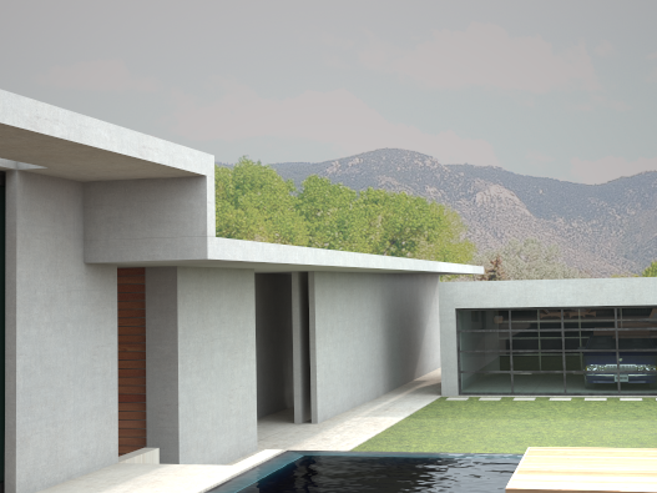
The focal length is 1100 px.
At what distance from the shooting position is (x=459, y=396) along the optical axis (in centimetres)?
2710

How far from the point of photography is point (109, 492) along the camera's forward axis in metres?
11.3

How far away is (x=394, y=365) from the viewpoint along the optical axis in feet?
96.1

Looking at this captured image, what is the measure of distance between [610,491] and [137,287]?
806 centimetres

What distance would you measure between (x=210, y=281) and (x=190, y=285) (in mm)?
790

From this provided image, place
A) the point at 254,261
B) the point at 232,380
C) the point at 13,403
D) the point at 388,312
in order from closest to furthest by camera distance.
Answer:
the point at 13,403, the point at 254,261, the point at 232,380, the point at 388,312

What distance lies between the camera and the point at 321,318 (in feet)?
73.2

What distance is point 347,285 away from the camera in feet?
80.4

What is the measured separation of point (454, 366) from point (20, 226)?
17.4 m

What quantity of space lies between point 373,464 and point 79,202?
4.47m

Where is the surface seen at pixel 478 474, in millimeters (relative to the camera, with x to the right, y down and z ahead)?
(1592, 2421, 11862)

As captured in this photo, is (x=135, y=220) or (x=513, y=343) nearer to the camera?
(x=135, y=220)

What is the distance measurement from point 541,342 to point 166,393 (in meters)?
13.8

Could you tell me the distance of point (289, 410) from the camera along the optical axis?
24.6 metres

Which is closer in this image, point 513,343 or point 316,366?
point 316,366

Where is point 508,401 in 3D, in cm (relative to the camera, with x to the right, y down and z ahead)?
(415, 357, 2570)

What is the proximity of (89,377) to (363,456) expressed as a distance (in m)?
3.38

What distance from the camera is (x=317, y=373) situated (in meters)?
21.9

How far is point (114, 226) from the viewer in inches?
488

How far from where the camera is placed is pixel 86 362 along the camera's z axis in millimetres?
12515

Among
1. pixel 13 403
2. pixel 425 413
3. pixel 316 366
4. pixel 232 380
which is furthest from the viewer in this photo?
pixel 425 413

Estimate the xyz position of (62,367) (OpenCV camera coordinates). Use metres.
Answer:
(-2.87, 1.30, 11.98)

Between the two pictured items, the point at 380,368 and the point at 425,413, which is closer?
the point at 425,413
